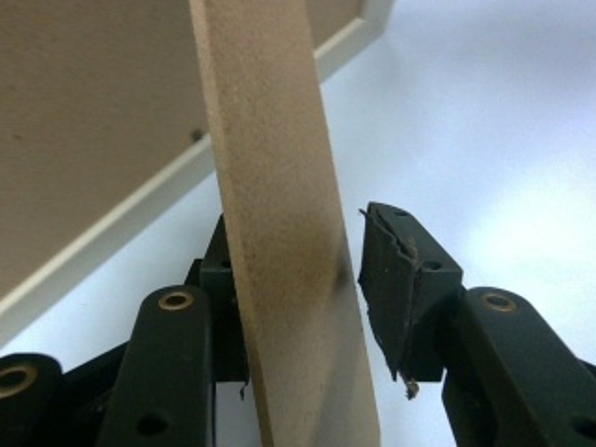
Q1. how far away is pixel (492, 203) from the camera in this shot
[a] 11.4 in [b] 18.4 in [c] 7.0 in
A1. [c]

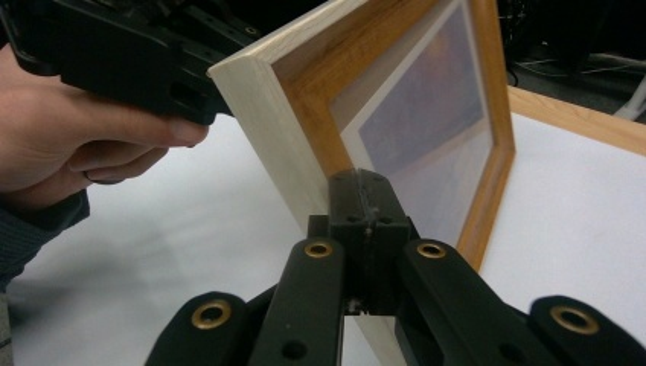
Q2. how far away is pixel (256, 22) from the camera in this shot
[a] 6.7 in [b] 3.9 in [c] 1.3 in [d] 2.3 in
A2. [a]

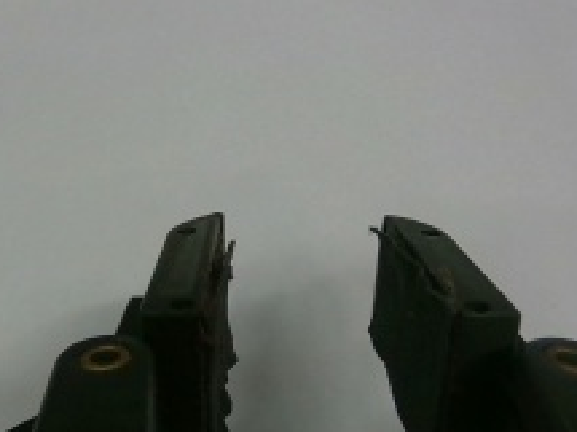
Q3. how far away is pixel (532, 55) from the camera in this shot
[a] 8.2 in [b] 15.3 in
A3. [a]

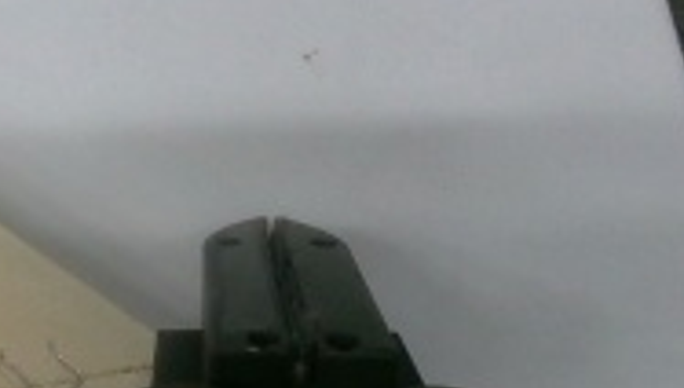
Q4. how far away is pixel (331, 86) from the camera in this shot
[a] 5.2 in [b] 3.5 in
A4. [a]

